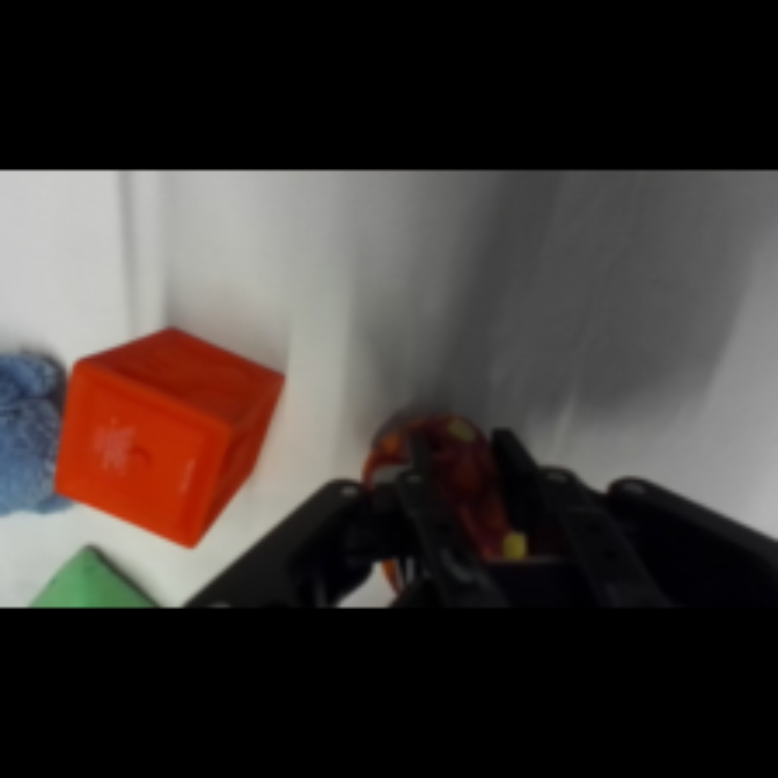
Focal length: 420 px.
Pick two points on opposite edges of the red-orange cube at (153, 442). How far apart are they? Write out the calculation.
True size ≈ 7.3 cm
Edge pixels: (122, 518), (196, 338)
Size in the image = √((196 - 122)² + (518 - 338)²) = 195 px
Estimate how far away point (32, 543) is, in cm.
23.1
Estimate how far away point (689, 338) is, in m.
0.154
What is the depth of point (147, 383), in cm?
13.7
